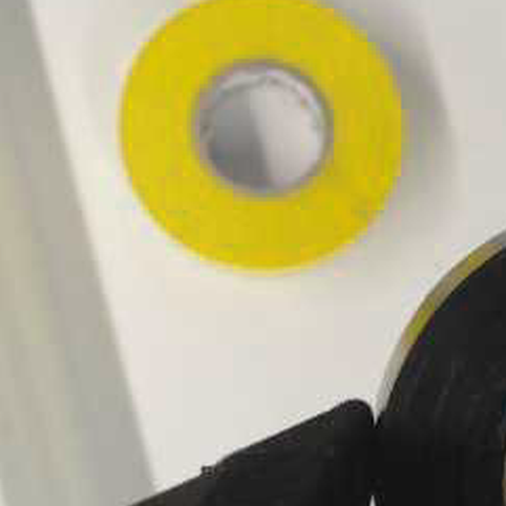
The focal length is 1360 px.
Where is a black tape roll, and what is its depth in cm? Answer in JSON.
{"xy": [450, 439], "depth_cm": 15.0}
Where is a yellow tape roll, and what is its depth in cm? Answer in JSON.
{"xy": [261, 129], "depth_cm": 36.7}
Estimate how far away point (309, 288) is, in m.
0.38
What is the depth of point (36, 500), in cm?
33.9
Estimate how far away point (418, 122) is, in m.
0.38
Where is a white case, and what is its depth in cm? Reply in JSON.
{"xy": [49, 294], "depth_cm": 36.3}
